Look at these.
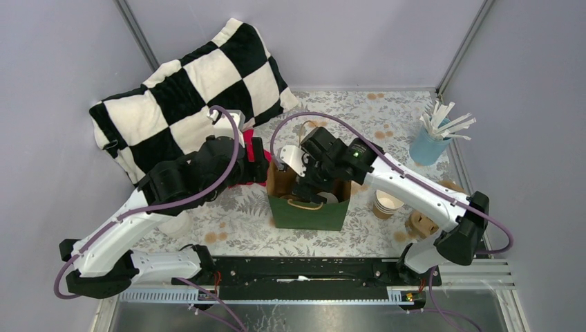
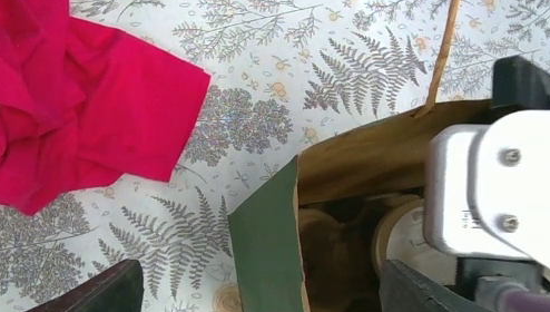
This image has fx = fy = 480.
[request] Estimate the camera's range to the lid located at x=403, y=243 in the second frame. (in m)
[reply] 0.386 m
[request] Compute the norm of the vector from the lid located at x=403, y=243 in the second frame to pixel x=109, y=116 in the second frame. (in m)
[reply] 0.291 m
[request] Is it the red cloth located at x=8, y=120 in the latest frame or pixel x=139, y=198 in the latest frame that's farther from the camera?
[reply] Pixel x=139, y=198 in the latest frame
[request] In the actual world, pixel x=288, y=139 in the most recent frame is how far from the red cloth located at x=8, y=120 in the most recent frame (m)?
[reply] 0.259 m
